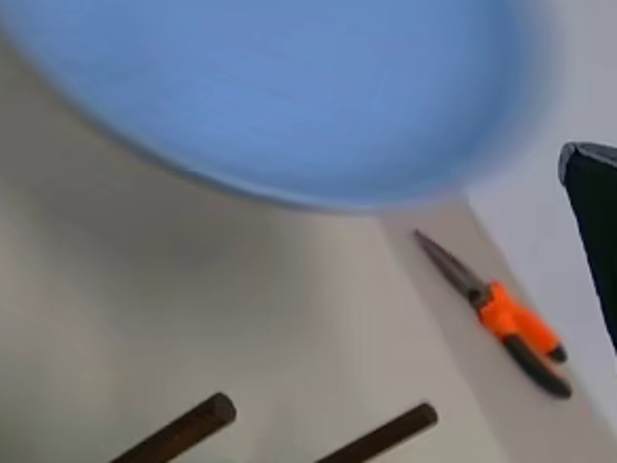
What is the distance between the camera and the spot at <201, 3>, in cm?
25.7 centimetres, roughly.

If you measured from the camera, would the spot at <480, 24> or the spot at <157, 51> be closer?
Looks like the spot at <157, 51>.

Where along the depth axis is the spot at <415, 100>, counting from the camera, in cm?
26.6 centimetres, roughly.

What is the distance between the camera and the spot at <347, 127>, in cm?
Roughly 24.9 centimetres.

Estimate the true distance between the spot at <157, 51> and the spot at <415, 100>. (in cm)
That's roughly 8.3 centimetres.

Give me the range from the camera to the spot at <322, 130>. (in cm)
The spot at <322, 130> sits about 24.5 centimetres away.

Depth reading at the spot at <379, 155>, in cm?
Looks like 24.5 centimetres.

